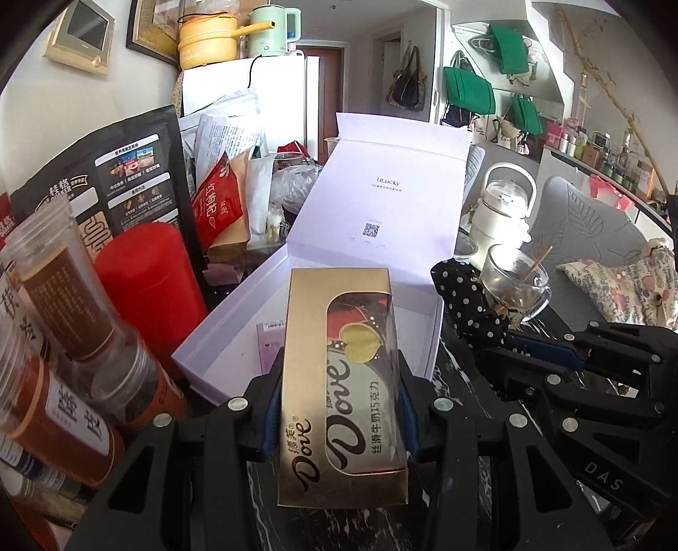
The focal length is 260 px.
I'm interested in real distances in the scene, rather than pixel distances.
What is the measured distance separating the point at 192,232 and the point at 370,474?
34.8 centimetres

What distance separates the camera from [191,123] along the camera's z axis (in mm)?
413

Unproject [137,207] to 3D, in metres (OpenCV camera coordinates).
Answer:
(-0.234, -0.094, 0.228)

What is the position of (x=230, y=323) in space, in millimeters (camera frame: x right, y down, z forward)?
(-124, 42, 283)

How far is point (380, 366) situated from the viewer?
0.091 metres

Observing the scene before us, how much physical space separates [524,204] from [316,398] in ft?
1.418

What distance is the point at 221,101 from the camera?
1.316ft

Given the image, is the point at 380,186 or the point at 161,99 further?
the point at 161,99

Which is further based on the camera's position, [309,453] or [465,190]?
[465,190]

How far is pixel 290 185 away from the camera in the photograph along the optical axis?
1.208 ft

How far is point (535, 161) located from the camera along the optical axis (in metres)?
1.441

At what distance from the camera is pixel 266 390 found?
0.085m

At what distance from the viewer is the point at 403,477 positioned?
2.75 inches

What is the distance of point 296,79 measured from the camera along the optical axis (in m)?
0.724

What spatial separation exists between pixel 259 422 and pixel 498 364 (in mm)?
114

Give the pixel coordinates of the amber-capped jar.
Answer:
[55,424]

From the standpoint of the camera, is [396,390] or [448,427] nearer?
[448,427]

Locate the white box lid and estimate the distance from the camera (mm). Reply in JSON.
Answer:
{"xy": [381, 186], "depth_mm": 360}

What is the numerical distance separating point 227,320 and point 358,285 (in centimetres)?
21.7
